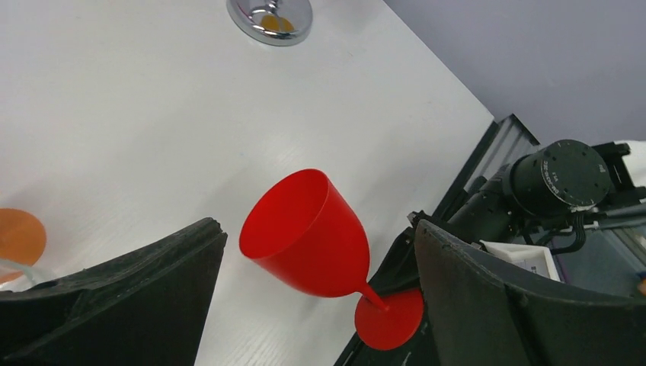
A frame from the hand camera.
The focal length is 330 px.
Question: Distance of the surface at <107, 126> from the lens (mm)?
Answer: 409 mm

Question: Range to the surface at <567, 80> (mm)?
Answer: 616 mm

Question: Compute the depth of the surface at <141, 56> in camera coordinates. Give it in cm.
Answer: 45.5 cm

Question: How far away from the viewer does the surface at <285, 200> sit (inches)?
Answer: 11.0 in

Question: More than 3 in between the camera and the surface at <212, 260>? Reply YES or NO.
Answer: YES

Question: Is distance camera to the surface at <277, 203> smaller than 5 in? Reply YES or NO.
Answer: NO

